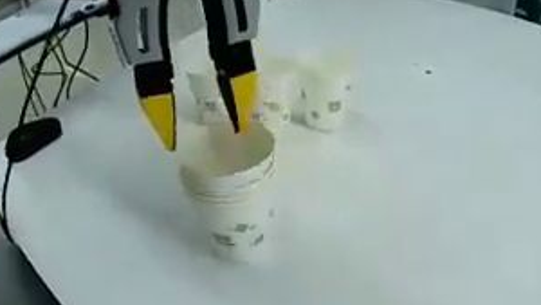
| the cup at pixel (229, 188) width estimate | 61 millimeters |
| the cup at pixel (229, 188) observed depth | 258 millimeters |
